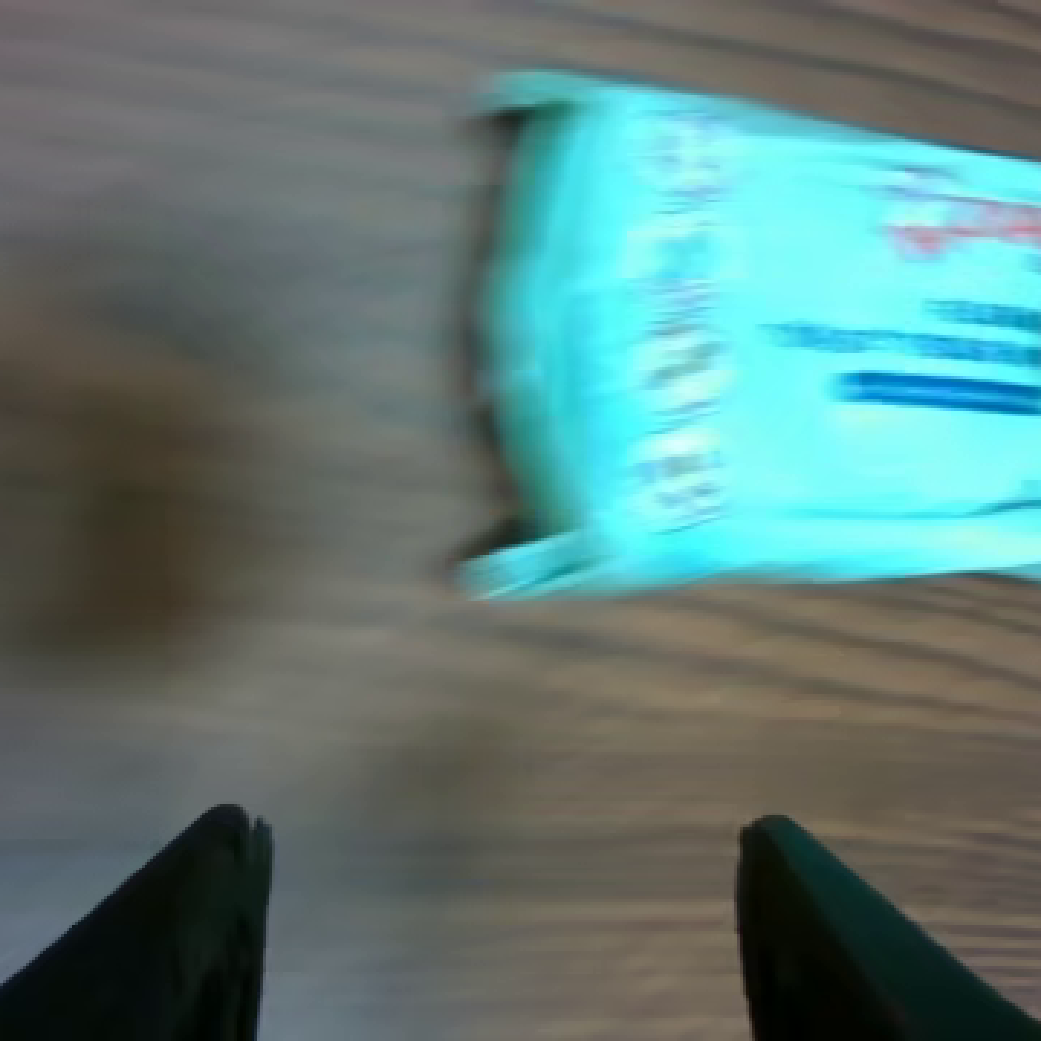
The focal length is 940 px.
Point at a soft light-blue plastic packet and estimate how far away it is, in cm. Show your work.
Location: (808, 302)
Opposite edges: (818, 578), (829, 125)
Apparent size = √((829 - 818)² + (578 - 125)²) = 453 px
Actual size ≈ 6.9 cm
Distance from the camera = focal length × actual size / apparent size = 940 × 6.9 / 453 = 14.3 cm
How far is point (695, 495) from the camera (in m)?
0.133
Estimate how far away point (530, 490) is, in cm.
14.9
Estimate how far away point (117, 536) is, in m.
0.129
